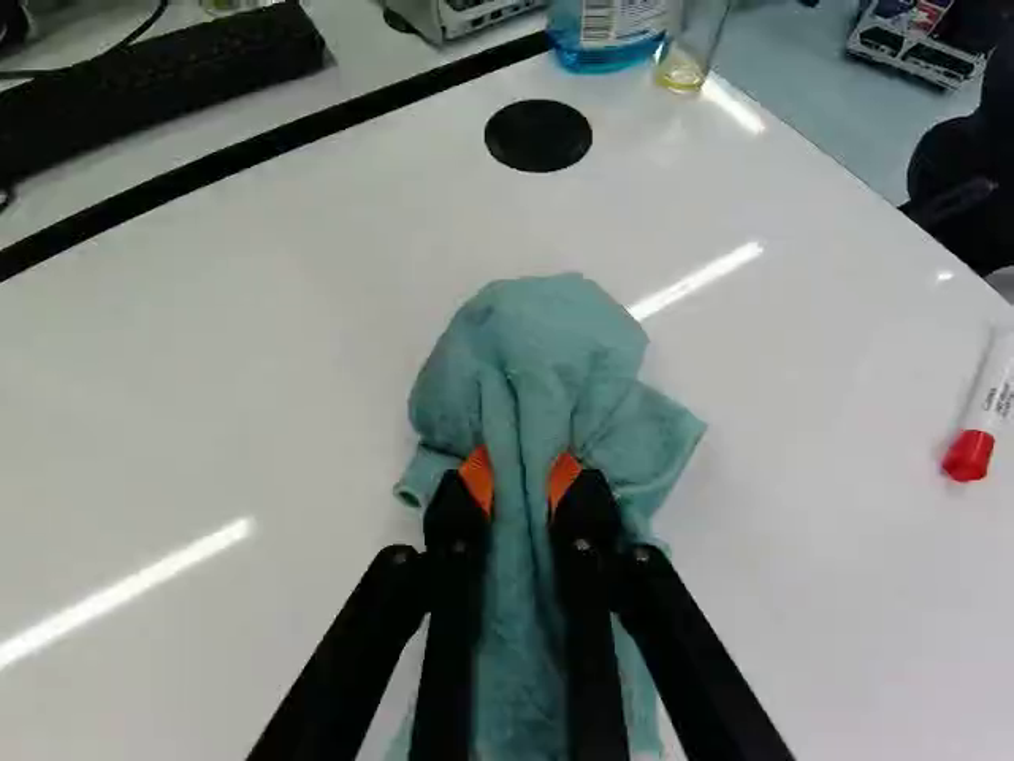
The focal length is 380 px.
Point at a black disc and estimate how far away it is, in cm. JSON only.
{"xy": [533, 135], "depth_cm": 31.5}
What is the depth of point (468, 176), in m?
0.300
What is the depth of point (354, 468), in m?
0.212
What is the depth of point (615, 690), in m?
0.087
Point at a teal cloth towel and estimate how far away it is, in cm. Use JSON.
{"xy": [529, 376], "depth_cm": 14.9}
